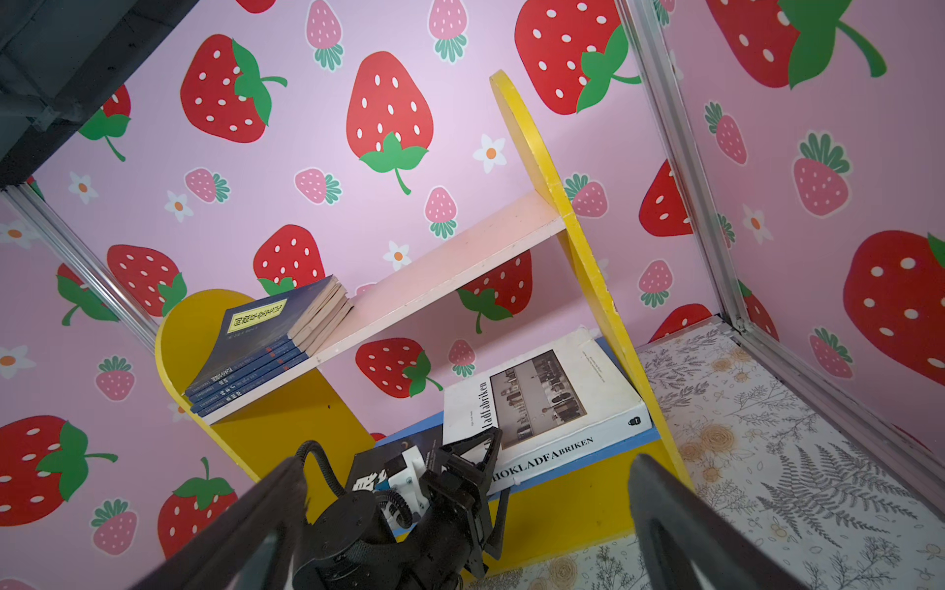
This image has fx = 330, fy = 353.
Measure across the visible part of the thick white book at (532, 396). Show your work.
Physical span ≈ 17.6 cm
Edge pixels: (515, 358), (563, 464)
Span in the image = √((563 - 515)² + (464 - 358)²) = 116 px
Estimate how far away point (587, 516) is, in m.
0.47
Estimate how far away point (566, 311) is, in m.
0.72
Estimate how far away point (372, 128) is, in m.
0.63
